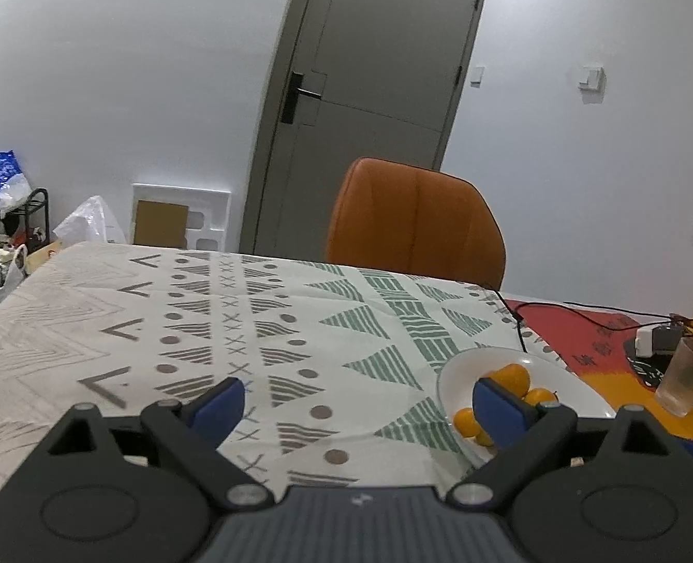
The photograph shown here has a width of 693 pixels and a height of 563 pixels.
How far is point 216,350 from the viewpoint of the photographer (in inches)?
13.22

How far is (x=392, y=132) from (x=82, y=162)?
1.46 meters

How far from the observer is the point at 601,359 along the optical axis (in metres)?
0.52

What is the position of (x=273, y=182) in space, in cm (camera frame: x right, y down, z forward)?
(-33.2, -44.6, 167.8)

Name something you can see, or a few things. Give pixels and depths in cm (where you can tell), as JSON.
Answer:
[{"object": "plate", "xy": [453, 385], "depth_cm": 32.7}, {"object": "frosted cup", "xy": [688, 378]}]

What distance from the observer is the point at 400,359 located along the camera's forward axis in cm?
39.5

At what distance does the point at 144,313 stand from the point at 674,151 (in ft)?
3.73

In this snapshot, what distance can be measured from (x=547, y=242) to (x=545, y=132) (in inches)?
15.72

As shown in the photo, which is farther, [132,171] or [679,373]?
[132,171]

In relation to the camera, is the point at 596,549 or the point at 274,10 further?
the point at 274,10

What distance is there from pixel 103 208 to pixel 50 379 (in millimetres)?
1442

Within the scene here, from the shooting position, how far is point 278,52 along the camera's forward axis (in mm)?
1430

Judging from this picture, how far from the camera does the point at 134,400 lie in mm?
255

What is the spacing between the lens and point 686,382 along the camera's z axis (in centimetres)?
38.0

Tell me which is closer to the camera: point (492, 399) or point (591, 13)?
point (492, 399)

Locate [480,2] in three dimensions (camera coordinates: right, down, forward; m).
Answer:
(0.652, -1.412, 1.473)

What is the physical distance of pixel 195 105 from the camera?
1.45m

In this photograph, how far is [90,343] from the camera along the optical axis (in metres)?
0.29
